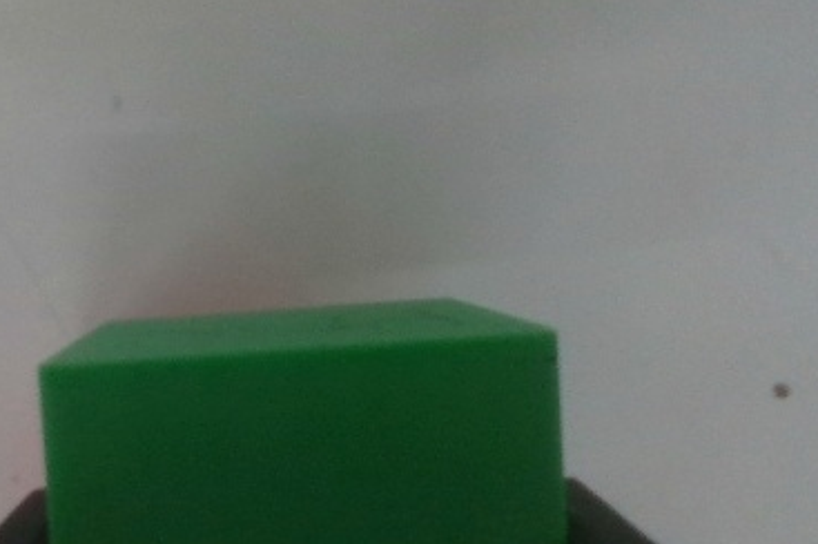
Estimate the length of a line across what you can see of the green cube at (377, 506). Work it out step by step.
Actual size: about 5.3 cm
Opposite edges: (49, 517), (562, 500)
Size in the image = sqrt((562 - 49)^2 + (517 - 500)^2) = 513 px
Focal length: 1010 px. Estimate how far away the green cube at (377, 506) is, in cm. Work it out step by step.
Distance from the camera = focal length * actual size / size in the image = 1010 * 5.3 / 513 = 10.4 cm
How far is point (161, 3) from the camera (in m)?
0.209
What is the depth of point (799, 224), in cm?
22.0
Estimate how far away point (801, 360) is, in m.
0.220
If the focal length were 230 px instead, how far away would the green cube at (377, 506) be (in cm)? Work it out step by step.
Distance from the camera = focal length * actual size / size in the image = 230 * 5.3 / 513 = 2.4 cm
